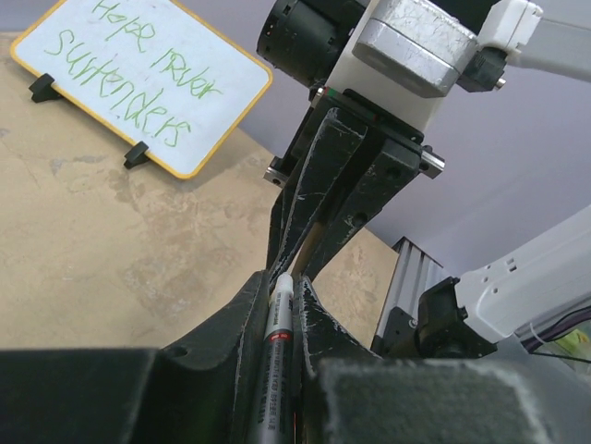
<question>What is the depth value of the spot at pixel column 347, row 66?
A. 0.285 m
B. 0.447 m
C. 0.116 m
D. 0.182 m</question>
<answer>D.</answer>
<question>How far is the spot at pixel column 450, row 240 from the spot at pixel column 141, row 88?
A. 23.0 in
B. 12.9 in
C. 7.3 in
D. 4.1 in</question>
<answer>A.</answer>
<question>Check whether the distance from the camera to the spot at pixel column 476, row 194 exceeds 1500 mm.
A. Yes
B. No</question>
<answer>B.</answer>
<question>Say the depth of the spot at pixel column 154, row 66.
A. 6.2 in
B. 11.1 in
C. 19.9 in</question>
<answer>C.</answer>
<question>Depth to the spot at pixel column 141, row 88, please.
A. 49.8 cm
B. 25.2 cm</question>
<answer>A.</answer>
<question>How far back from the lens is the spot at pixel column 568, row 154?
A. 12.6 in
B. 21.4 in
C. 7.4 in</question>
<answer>B.</answer>
